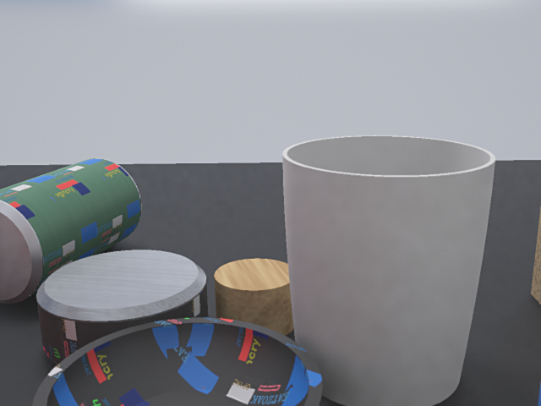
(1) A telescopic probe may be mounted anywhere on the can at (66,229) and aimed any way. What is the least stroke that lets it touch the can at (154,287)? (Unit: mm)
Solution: 22 millimetres
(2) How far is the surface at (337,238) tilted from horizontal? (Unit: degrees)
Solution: 88°
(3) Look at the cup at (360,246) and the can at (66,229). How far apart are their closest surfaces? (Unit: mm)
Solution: 150 millimetres
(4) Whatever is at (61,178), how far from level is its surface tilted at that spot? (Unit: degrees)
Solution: 16°
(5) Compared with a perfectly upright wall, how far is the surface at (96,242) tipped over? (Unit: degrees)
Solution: 19°
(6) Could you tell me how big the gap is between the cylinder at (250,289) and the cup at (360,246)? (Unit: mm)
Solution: 12 millimetres
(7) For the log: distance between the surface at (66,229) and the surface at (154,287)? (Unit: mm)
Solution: 99 millimetres
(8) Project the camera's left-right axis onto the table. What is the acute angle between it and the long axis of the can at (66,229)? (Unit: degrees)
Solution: 72°
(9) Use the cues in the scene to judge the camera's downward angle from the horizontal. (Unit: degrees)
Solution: 16°
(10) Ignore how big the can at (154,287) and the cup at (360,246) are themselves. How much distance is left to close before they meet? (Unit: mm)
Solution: 47 millimetres
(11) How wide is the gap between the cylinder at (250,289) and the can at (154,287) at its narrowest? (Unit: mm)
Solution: 5 millimetres
